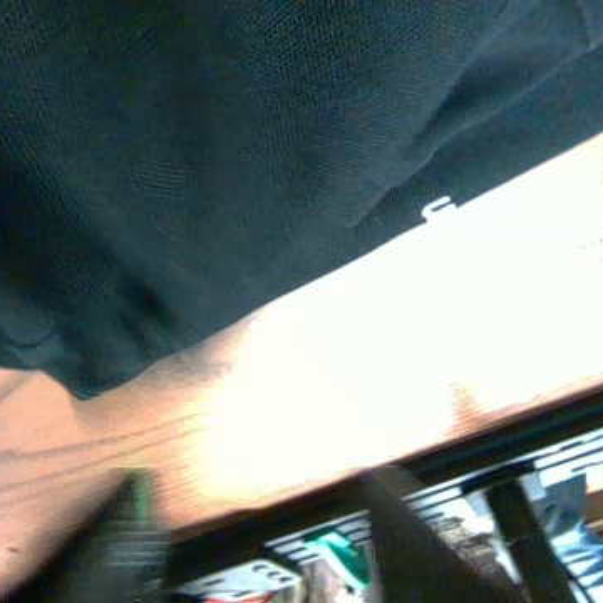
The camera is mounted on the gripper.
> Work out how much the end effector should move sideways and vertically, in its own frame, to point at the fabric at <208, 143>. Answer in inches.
0.5 inches left; 1.8 inches up
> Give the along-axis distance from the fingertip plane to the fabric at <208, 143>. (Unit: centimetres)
About 7.9 centimetres
